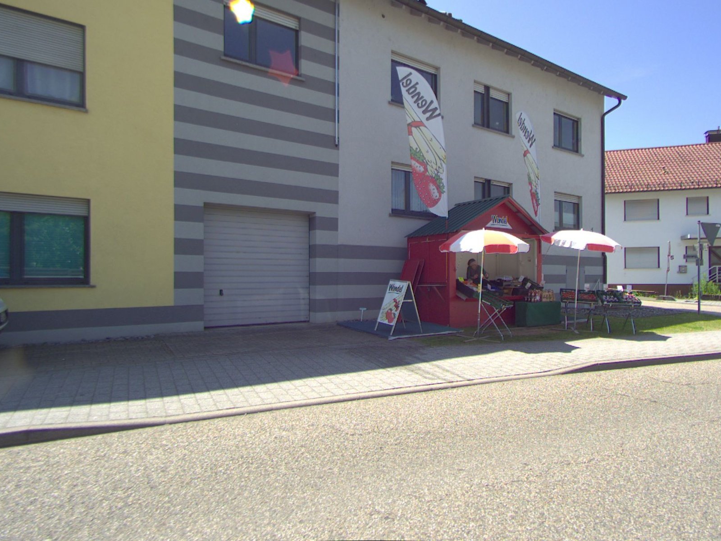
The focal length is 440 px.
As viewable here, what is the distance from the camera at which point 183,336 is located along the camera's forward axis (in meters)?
7.91

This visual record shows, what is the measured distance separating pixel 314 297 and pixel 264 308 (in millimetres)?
1134

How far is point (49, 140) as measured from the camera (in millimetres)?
7538

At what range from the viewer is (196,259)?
8796 mm

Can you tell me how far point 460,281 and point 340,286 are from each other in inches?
111

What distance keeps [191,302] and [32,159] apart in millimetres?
3386

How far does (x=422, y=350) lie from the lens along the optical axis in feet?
23.9

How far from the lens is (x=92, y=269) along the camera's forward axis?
785 cm

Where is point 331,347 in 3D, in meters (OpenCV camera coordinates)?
(-0.47, 1.20, 7.19)

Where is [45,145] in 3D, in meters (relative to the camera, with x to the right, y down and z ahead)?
(-5.19, -1.98, 7.50)

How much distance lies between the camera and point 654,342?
827 centimetres

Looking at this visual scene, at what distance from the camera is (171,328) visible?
848cm

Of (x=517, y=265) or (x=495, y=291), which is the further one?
(x=517, y=265)

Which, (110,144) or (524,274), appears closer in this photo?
(110,144)

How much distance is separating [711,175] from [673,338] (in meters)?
22.0

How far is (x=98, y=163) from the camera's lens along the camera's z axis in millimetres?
7938

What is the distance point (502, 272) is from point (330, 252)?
163 inches

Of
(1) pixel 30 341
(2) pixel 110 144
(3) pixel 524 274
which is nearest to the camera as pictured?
(1) pixel 30 341

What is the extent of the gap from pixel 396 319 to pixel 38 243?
6.94m

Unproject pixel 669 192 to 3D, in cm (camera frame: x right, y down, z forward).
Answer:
(1819, -441, 2552)

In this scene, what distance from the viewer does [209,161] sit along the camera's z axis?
29.4 ft

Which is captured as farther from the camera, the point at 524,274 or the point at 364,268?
the point at 524,274

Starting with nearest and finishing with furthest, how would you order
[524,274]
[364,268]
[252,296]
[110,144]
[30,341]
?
[30,341] → [110,144] → [252,296] → [364,268] → [524,274]
